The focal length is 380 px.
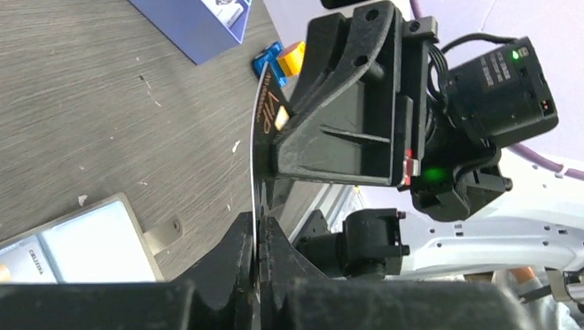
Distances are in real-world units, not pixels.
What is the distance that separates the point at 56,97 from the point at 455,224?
1.444 feet

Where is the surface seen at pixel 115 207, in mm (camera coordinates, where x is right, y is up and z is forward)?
(-136, -33, 284)

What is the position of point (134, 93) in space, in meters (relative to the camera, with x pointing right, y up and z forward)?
(-0.162, 0.073, 0.381)

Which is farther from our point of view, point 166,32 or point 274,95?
point 166,32

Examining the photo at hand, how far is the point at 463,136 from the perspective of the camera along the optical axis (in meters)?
0.30

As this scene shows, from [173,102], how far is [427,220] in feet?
1.10

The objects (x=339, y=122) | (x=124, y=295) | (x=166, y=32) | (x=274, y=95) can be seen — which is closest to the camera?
(x=124, y=295)

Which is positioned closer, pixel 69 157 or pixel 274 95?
pixel 274 95

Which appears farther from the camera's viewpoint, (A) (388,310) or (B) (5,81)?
(B) (5,81)

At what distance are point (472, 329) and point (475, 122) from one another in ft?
0.87

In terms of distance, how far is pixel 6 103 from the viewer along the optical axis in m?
0.27

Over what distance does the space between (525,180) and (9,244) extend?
0.41m

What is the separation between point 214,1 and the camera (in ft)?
1.51

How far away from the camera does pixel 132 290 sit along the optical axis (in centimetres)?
3.3

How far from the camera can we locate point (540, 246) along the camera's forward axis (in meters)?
0.43

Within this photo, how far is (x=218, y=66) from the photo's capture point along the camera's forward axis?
1.720 ft

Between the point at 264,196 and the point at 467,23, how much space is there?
610mm

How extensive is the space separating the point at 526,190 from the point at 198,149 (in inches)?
12.95

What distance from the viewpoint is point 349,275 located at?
49.3 cm

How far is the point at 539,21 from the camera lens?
60.5 centimetres

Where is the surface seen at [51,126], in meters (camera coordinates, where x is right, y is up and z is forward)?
(-0.195, 0.032, 0.295)

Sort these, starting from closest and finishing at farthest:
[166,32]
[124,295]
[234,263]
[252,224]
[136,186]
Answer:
[124,295] < [234,263] < [252,224] < [136,186] < [166,32]

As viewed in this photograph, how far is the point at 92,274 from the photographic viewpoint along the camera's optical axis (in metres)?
0.27
